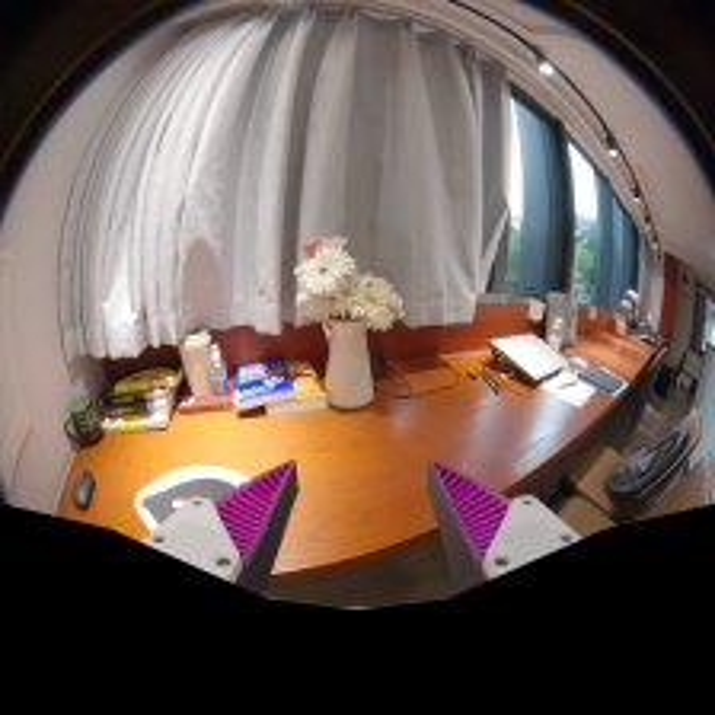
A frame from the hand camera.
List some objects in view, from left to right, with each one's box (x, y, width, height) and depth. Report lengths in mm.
clear plastic bottle: [211, 345, 19, 51]; 619 mm
blue book: [233, 358, 61, 54]; 677 mm
white flower: [294, 246, 64, 51]; 523 mm
white flower: [297, 290, 38, 32]; 578 mm
white flower vase: [322, 322, 51, 87]; 666 mm
white flower: [348, 275, 57, 54]; 565 mm
silver laptop: [492, 332, 76, 51]; 891 mm
clear plastic bottle: [546, 316, 19, 35]; 1021 mm

